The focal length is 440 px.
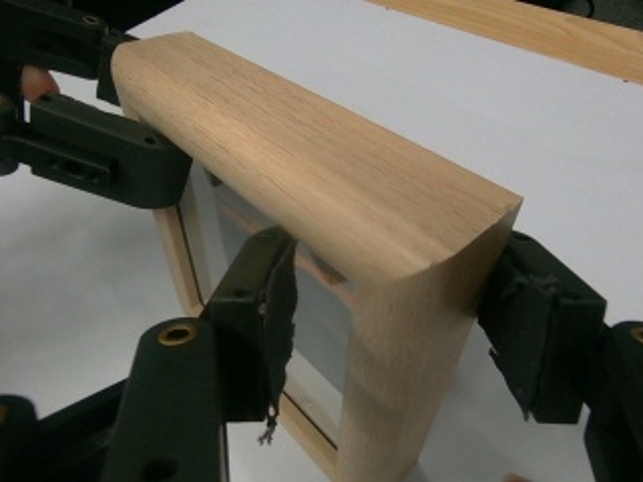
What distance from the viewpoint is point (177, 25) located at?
42.1 centimetres

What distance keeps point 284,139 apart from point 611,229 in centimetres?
18.7

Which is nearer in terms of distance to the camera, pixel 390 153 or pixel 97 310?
pixel 390 153

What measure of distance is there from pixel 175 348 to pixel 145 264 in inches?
7.78

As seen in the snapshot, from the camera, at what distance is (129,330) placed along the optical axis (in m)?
0.22

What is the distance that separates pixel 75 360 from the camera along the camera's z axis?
0.704 ft

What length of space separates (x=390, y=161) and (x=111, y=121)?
0.262 ft

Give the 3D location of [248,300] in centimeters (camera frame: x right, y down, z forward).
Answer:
(-1.1, 0.9, 6.5)

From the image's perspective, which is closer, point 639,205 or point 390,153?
point 390,153

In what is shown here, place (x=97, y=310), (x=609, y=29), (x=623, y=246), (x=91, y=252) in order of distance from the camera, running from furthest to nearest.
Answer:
(x=609, y=29)
(x=91, y=252)
(x=97, y=310)
(x=623, y=246)

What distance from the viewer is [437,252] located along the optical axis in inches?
2.48

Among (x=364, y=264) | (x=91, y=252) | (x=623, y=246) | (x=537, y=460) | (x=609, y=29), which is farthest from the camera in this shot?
(x=609, y=29)

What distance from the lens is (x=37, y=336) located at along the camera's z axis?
22.8cm

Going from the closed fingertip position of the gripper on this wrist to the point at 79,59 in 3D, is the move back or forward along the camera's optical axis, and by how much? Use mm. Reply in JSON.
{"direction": "forward", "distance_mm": 44}

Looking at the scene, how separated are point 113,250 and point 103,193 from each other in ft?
0.45

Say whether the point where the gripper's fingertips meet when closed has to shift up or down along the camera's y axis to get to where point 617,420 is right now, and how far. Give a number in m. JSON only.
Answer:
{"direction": "down", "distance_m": 0.020}

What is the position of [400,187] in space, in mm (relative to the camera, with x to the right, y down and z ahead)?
(14, -9, 74)

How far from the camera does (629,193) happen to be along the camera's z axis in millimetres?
211

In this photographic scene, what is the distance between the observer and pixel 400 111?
28.4 centimetres

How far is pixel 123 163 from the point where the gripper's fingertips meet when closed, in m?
0.07

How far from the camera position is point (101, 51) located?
154 mm

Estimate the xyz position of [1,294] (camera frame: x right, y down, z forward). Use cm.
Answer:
(-17.8, 3.0, 25.0)

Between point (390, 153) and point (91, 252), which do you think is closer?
point (390, 153)

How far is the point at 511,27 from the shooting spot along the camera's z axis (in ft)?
1.17

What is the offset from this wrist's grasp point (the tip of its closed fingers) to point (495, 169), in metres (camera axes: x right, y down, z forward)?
(0.082, -0.046, 0.126)

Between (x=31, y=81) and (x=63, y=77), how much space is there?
11.14 inches
